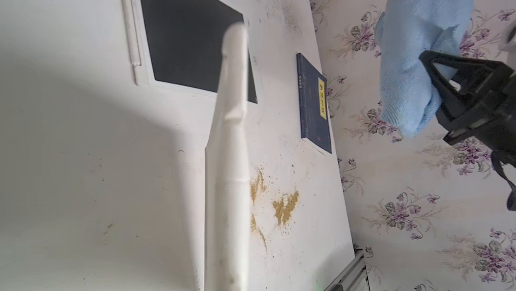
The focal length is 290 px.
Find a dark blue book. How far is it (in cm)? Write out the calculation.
Location: (315, 133)
Endpoints: (310, 63), (316, 145)
Size in the image = sqrt((316 - 310)**2 + (145 - 63)**2) = 82 px
True size ~ 18.1 cm
Distance from the camera = focal length * true size / size in the image = 290 * 18.1 / 82 = 64.0 cm
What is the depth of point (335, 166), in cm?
72.6
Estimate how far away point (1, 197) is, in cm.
19.4
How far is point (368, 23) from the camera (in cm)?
75.9
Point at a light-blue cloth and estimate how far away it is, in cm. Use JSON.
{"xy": [425, 19], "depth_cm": 33.8}
